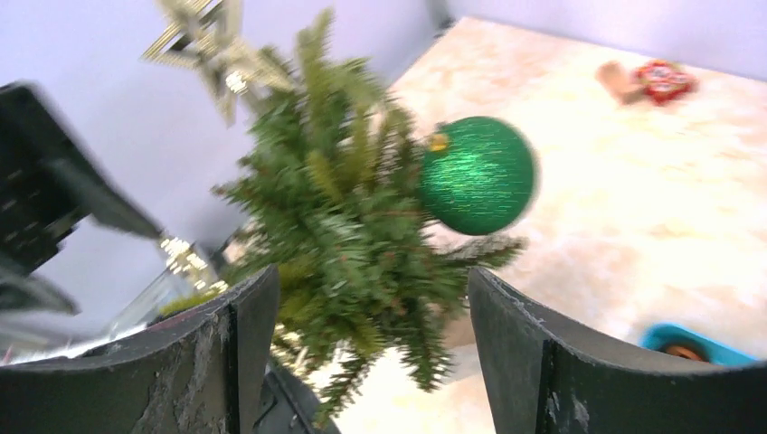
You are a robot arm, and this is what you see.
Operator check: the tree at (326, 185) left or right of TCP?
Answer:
Left.
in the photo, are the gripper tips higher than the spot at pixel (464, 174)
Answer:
No.
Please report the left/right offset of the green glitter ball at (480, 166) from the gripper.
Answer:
Right by 60 mm.
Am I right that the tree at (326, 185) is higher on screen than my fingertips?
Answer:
Yes.
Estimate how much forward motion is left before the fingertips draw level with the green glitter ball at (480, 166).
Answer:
About 87 mm.
